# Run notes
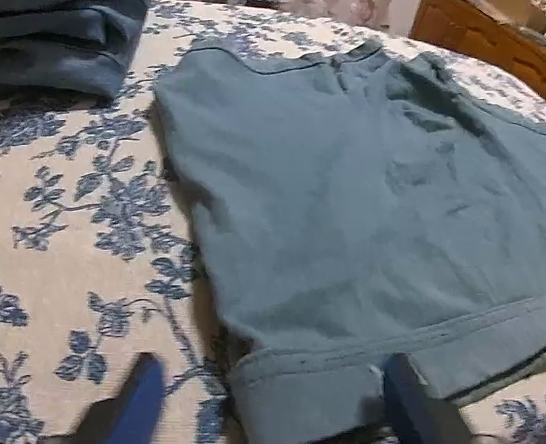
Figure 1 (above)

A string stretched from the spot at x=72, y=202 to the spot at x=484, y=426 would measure 0.184 m.
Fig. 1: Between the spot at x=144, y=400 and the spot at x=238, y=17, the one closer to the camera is the spot at x=144, y=400.
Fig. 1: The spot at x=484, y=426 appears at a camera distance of 0.128 m.
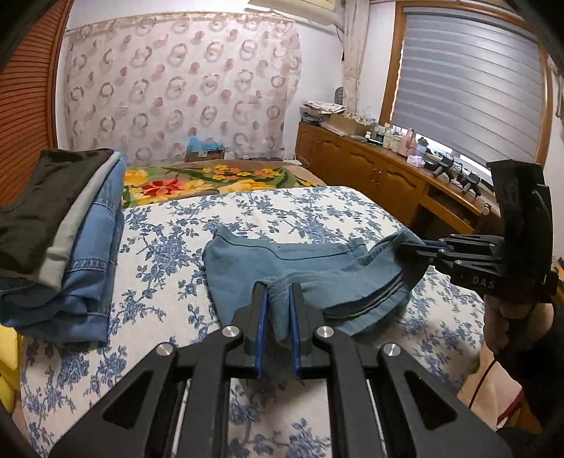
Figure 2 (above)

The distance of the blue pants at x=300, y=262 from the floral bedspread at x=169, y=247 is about 0.175 m.
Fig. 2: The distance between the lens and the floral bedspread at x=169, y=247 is 0.266 m.
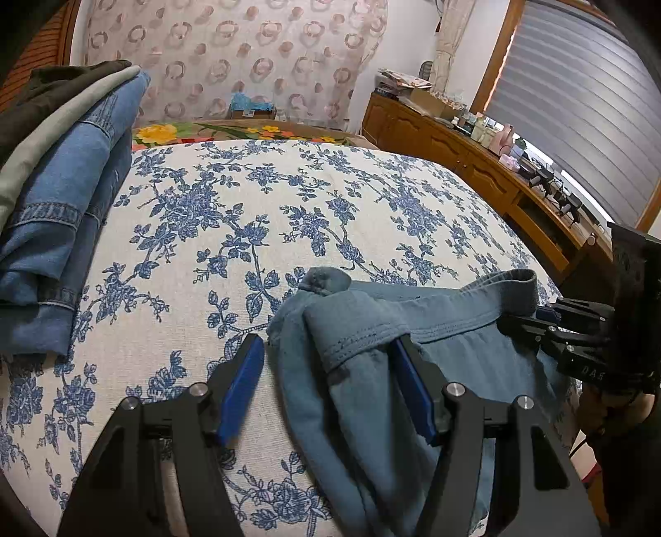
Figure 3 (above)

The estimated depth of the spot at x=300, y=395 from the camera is 0.102 m.
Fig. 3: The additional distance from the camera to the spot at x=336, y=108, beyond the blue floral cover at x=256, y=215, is 1.545 m.
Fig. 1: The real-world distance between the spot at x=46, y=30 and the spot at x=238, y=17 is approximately 0.254 m.
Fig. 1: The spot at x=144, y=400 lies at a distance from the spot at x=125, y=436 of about 0.015 m.
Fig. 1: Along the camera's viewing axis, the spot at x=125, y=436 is 0.083 m out.
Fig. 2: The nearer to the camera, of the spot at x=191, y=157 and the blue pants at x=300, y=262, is the blue pants at x=300, y=262.
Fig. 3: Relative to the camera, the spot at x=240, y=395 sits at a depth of 0.080 m.
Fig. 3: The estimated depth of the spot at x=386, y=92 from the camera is 1.635 m.
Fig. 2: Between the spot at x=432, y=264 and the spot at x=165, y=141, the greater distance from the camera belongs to the spot at x=165, y=141.
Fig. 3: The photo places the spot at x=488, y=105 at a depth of 1.289 m.
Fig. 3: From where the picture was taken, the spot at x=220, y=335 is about 0.122 m away.
